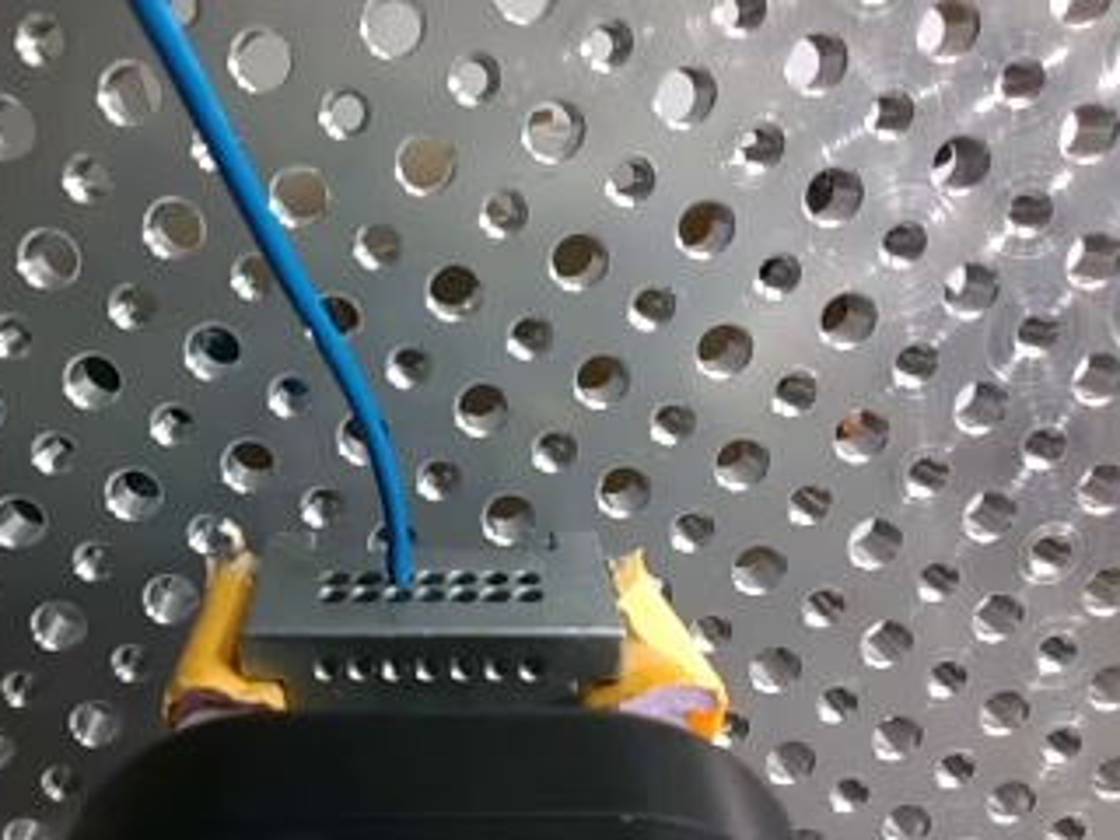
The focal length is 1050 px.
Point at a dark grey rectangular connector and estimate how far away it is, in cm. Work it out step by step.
Position in the image: (498, 631)
Edges: (246, 621), (621, 621)
Apparent size = 621 - 246 = 375 px
Physical size ≈ 4.1 cm
Distance from the camera = focal length × physical size / apparent size = 1050 × 4.1 / 375 = 11.5 cm
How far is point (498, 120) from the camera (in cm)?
16.0
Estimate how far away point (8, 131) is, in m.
0.161
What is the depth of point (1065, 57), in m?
0.160
